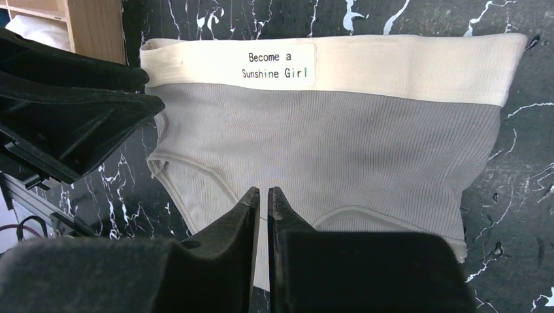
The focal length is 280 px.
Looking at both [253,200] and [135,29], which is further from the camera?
[135,29]

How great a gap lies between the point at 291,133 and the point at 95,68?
0.155m

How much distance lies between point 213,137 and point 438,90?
188mm

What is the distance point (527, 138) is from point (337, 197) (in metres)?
0.122

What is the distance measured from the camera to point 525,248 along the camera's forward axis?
170 millimetres

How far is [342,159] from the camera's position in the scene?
0.212m

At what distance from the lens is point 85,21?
0.255m

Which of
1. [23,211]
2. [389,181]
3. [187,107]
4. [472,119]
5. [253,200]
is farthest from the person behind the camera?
[23,211]

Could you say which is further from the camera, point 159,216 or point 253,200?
point 159,216

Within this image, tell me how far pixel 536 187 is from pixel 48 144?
0.293 metres

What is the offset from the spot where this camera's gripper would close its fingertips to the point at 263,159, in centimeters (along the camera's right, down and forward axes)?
(-0.4, -1.8, 9.9)

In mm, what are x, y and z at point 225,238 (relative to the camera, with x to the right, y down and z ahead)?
(-15, 23, 80)

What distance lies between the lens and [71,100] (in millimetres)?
168

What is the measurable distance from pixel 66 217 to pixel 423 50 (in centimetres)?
61.7

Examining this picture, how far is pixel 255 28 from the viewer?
0.702ft

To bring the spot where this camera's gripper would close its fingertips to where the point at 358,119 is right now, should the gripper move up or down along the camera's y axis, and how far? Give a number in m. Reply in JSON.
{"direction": "up", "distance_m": 0.045}

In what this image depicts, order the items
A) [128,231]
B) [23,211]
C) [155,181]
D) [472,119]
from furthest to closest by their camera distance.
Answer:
[23,211], [128,231], [155,181], [472,119]

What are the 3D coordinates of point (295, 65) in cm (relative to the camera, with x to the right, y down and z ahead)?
(1.3, -6.7, 20.0)

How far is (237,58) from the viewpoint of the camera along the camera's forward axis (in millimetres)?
219

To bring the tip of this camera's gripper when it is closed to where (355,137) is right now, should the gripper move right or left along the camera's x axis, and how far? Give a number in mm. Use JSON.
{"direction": "right", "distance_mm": 64}

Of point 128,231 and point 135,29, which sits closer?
point 135,29

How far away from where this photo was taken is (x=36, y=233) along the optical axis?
2.007ft

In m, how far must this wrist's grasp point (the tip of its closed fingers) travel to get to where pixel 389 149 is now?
0.097

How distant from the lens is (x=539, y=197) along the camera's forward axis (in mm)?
159

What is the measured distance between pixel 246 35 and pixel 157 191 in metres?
0.222

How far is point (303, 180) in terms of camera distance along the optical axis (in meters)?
0.235

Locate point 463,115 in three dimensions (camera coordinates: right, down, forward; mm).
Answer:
(108, -26, 162)
